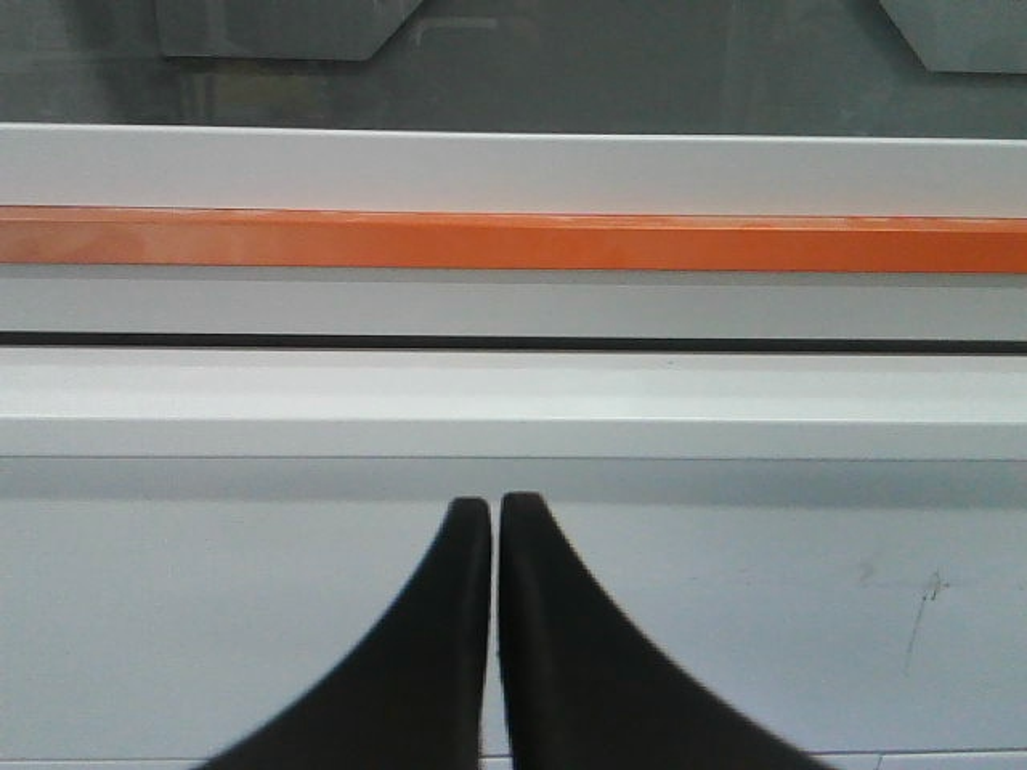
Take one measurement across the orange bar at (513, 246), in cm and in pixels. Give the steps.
Physical span ≈ 2.5 cm
Endpoints: (513, 213), (513, 268)
Apparent span = 268 − 213 = 55 px
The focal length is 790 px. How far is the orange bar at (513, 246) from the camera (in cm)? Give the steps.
Depth = focal length × physical span ÷ apparent span = 790 × 2.5 ÷ 55 = 35.9 cm
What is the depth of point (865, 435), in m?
0.35
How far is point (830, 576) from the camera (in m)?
0.39
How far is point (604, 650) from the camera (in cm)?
7.6
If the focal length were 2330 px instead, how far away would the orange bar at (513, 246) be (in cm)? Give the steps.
Depth = focal length × physical span ÷ apparent span = 2330 × 2.5 ÷ 55 = 105.9 cm
